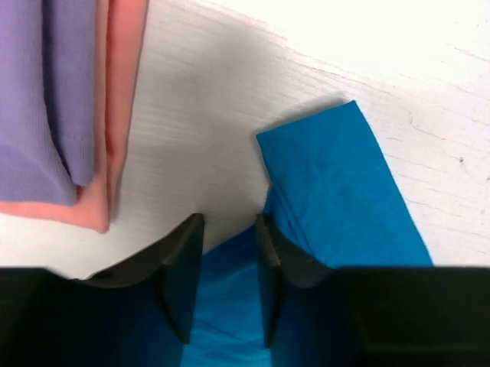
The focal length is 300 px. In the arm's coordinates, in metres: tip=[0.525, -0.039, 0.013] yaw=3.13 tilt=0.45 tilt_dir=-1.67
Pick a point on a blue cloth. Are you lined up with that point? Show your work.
Blue cloth: pixel (334, 202)
Where the gripper would land: (228, 218)
Gap right in the picture ≈ 0.051 m
Gap up in the picture ≈ 0.011 m
Picture right, in the arm's axes = (cos(yaw), sin(yaw)) = (cos(3.13), sin(3.13)) = (-1.000, 0.012)
Picture up, in the arm's axes = (-sin(yaw), cos(yaw)) = (-0.012, -1.000)
Move = gap right × picture right + gap up × picture up = 0.051 × (-1.000, 0.012) + 0.011 × (-0.012, -1.000) = (-0.051, -0.010) m
Goal = tip + move = (0.525, -0.039) + (-0.051, -0.010) = (0.474, -0.049) m
Distance to move = √((-0.051)² + (-0.010)²) = 0.052 m
Lined up (within 0.02 m)? 0.052 ≥ 0.02, so no
